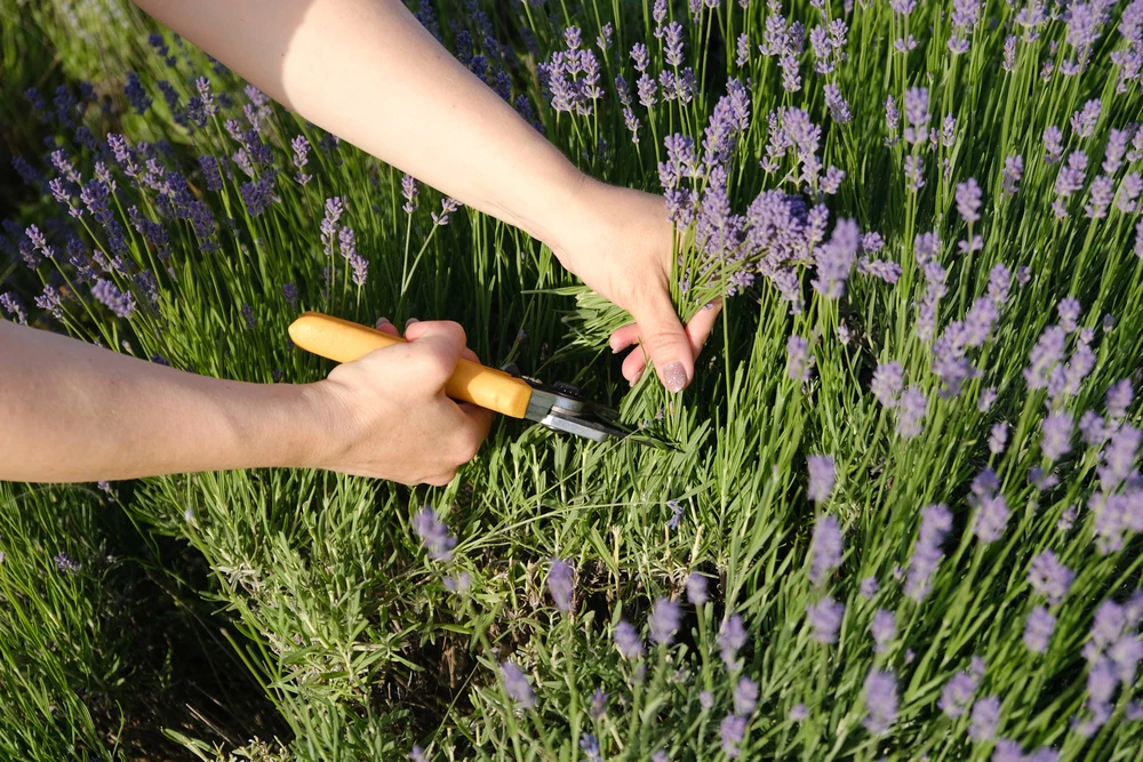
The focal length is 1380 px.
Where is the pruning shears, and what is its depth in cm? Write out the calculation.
Location: (474, 381)
Endpoints: (293, 322), (670, 446)
Size in the image = √((670 - 293)² + (446 - 322)²) = 397 px
True size ≈ 20.0 cm
Depth = focal length · true size / size in the image = 1380 · 20.0 / 397 = 69.5 cm
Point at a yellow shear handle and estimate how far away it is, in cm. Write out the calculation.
Location: (372, 339)
Endpoints: (292, 323), (527, 401)
Size in the image = √((527 - 292)² + (401 - 323)²) = 248 px
True size ≈ 12.5 cm
Depth = focal length · true size / size in the image = 1380 · 12.5 / 248 = 69.6 cm
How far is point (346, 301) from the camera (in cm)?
80.2
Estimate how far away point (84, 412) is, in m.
0.603
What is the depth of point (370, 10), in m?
0.713
